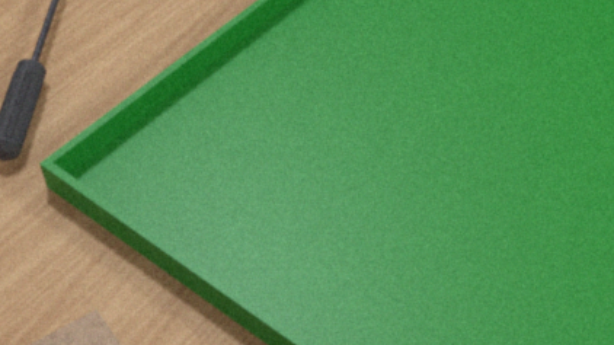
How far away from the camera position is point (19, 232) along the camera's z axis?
444 mm

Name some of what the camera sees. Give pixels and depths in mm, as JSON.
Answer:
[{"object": "tray", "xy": [530, 201], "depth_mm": 444}]

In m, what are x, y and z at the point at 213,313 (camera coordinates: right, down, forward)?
(-0.035, 0.053, 0.416)

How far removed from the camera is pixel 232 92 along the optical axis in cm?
48.7

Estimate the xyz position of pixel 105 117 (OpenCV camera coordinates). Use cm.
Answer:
(-8.2, -2.2, 46.3)

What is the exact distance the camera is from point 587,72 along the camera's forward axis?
0.491 metres

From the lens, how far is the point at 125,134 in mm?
472

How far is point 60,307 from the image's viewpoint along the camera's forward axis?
0.420 meters

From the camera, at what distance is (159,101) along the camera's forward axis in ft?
1.584

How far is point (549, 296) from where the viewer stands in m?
0.413

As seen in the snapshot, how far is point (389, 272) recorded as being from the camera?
1.386 ft
